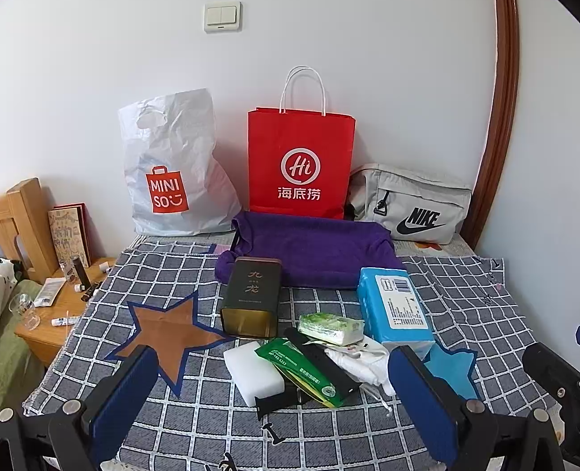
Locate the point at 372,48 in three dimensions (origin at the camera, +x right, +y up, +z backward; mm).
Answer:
(214, 484, -563)

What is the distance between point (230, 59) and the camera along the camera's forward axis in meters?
0.563

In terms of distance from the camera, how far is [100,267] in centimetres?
74.1

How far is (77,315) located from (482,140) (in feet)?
4.274

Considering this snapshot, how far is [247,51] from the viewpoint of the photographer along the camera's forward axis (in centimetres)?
55.7

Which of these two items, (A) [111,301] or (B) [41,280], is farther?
(B) [41,280]

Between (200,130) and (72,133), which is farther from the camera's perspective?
(72,133)

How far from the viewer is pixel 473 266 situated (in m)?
0.597

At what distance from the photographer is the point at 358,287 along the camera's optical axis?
47.2cm

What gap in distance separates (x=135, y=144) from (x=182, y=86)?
0.753 feet

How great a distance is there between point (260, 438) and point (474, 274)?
608mm

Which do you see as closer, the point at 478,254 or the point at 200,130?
the point at 200,130

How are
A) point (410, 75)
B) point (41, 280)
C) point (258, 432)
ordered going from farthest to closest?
point (41, 280)
point (410, 75)
point (258, 432)

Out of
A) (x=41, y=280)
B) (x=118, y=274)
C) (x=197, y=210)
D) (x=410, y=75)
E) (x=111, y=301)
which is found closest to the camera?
(x=111, y=301)

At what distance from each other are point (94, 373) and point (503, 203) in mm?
1065

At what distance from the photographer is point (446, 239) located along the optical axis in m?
0.674

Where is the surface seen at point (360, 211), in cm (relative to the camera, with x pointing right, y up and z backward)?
(17.9, 6.3, -68.7)

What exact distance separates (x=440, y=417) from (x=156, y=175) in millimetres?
565

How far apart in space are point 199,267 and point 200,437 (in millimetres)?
325

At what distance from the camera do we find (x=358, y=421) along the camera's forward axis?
0.279 meters

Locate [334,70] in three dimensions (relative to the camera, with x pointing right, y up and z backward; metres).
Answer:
(0.114, 0.415, -0.594)

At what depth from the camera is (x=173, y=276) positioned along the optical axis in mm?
482

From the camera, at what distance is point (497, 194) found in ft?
2.273
